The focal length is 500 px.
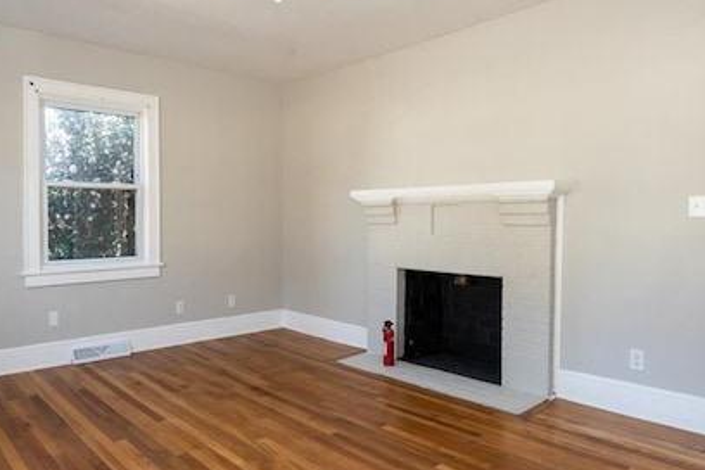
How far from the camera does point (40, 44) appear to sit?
146 inches

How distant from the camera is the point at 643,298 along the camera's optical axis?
322 cm

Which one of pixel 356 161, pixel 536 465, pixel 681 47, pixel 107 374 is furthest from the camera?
pixel 356 161

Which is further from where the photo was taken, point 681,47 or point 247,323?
point 247,323

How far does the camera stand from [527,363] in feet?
11.7

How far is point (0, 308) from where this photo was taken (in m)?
3.57

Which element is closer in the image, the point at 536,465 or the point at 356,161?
the point at 536,465

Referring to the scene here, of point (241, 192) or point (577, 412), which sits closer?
point (577, 412)

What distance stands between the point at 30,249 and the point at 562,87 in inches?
159

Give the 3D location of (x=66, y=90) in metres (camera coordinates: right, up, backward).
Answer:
(-2.35, 1.18, -3.87)

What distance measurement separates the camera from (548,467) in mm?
2552

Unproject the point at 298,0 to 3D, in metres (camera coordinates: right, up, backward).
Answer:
(-0.38, 1.57, -3.34)

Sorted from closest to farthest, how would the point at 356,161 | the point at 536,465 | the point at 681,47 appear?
the point at 536,465, the point at 681,47, the point at 356,161

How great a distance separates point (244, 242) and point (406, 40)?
2.49m

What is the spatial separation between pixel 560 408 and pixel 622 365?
1.48ft

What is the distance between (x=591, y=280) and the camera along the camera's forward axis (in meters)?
3.41

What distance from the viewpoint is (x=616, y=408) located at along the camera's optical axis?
3305 mm

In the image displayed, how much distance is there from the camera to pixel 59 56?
150 inches

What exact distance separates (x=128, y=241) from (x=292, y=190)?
180 cm

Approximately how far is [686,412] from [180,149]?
13.8 feet

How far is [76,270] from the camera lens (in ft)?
12.9

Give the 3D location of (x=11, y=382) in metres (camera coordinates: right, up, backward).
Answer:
(-2.49, -1.08, -3.41)

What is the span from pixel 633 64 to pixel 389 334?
8.07 feet
